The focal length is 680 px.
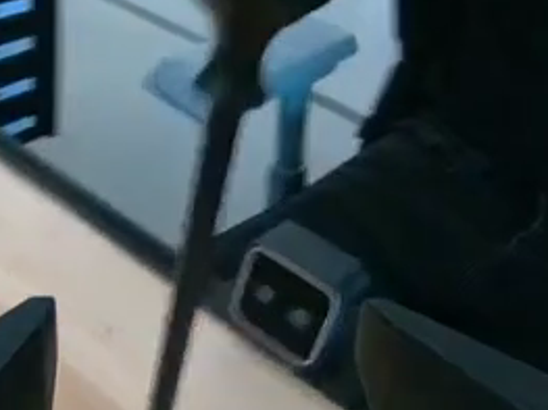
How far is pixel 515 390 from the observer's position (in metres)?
0.08

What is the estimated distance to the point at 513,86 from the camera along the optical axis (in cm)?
65.4

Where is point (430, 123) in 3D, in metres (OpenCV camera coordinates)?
(0.158, -0.085, 0.749)

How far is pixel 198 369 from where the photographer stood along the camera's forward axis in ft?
1.03

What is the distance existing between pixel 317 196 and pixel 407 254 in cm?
11.4

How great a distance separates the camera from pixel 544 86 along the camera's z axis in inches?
24.81

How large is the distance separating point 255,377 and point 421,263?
0.38 m

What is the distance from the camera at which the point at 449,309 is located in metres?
0.65

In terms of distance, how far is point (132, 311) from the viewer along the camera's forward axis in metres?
0.33

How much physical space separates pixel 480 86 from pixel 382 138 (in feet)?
0.41

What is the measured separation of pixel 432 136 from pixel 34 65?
0.41m

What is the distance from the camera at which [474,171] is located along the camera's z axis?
705 millimetres

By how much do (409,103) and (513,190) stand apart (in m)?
0.16

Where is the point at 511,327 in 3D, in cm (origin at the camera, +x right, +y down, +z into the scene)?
(20.0, 10.6, 62.7)

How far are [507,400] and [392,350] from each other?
24 millimetres

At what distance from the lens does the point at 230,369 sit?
318 mm

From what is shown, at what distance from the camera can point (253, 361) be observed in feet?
1.06

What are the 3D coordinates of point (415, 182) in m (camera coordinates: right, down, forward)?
(0.138, -0.023, 0.718)
